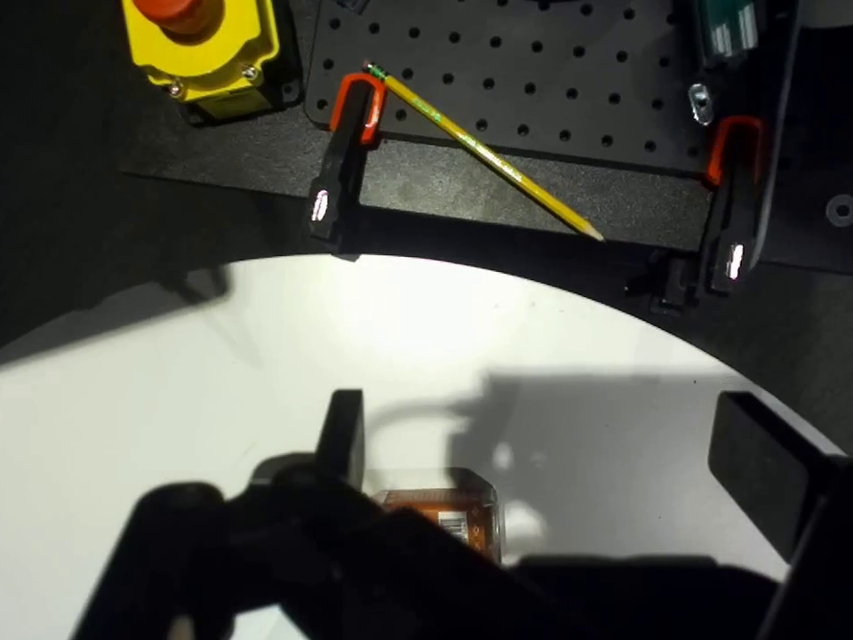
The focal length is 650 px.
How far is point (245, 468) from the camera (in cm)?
46.9
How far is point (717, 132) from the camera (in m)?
0.365
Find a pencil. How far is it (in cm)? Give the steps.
Location: (475, 148)
Edge pixels: (364, 65), (601, 240)
Size in pixels = sqrt((601 - 364)^2 + (240 - 65)^2) = 295 px
Real size ≈ 17.6 cm
Distance from the camera = focal length * real size / size in pixels = 650 * 17.6 / 295 = 38.8 cm
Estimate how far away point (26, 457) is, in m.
0.486
